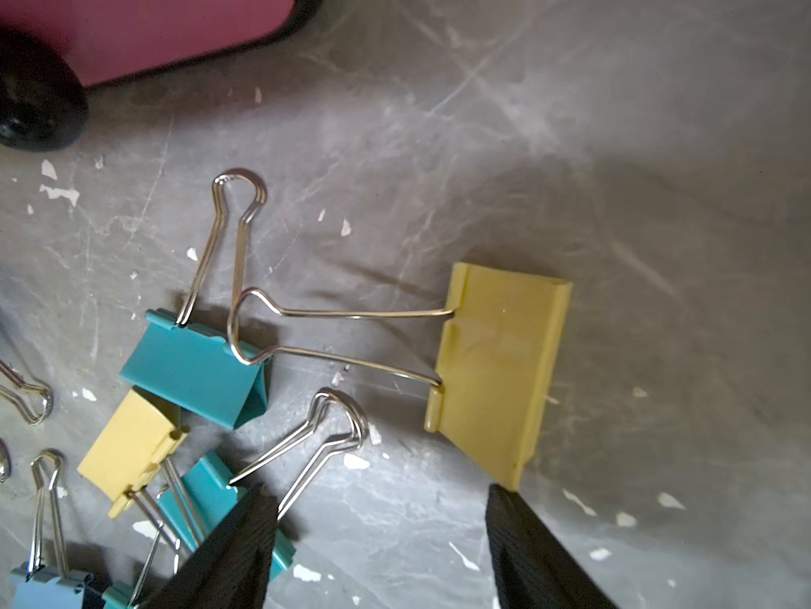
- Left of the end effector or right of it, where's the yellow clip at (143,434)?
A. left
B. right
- A. left
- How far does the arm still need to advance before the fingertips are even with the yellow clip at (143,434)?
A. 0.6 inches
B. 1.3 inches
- B. 1.3 inches
